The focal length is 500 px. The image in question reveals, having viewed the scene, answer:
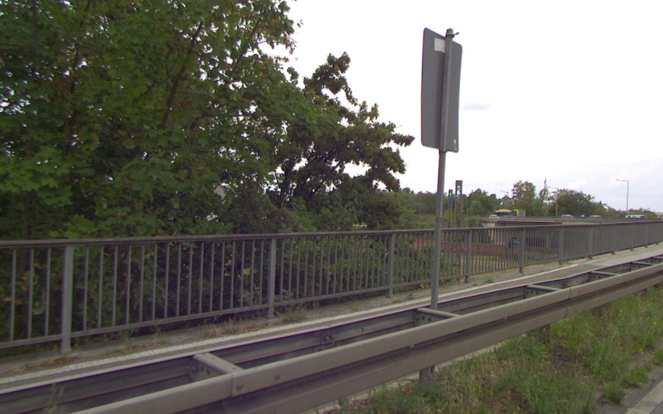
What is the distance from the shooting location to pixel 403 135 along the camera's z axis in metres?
11.4

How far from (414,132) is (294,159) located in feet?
9.10

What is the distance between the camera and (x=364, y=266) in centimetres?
796

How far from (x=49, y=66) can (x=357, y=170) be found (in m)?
8.72

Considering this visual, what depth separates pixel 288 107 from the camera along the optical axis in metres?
6.55

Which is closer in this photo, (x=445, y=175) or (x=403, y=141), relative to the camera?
(x=445, y=175)

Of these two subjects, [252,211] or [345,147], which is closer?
[252,211]

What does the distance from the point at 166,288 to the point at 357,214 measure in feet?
16.6

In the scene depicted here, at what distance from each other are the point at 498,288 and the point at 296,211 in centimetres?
380

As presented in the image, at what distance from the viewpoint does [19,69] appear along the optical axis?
6464 mm

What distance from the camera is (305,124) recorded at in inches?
284

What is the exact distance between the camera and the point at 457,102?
14.2ft

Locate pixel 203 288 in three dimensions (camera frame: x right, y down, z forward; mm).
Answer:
(-2345, 1439, 9149)

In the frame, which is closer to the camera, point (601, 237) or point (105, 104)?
point (105, 104)

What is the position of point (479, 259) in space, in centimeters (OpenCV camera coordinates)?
(282, 96, 973)

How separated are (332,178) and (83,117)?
580 centimetres

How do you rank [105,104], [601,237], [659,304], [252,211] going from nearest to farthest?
1. [105,104]
2. [659,304]
3. [252,211]
4. [601,237]

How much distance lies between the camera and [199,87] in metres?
5.80

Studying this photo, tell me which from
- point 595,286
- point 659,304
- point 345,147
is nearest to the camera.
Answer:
point 595,286

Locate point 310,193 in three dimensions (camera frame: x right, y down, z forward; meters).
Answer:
(-0.51, -0.30, 11.95)

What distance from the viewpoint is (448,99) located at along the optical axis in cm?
416

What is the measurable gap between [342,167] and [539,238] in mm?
4857

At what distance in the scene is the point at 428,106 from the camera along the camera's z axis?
13.1 feet
